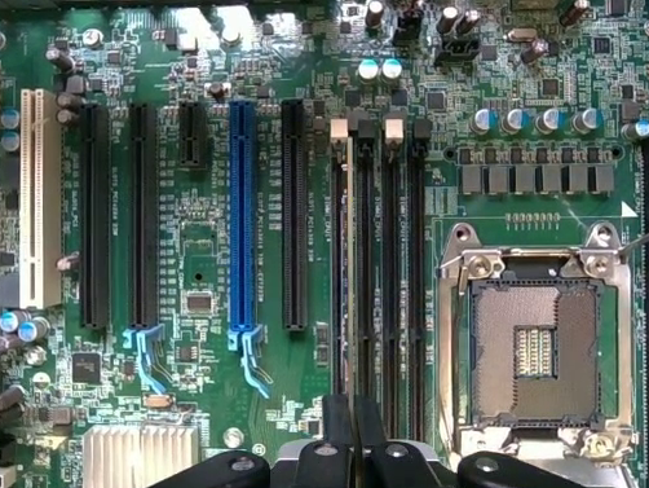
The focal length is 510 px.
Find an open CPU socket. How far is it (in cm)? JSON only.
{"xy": [538, 351], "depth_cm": 20.3}
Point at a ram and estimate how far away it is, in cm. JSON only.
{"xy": [344, 268], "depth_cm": 20.6}
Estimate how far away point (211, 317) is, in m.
0.209
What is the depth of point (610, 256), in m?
0.197
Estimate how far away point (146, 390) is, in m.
0.209
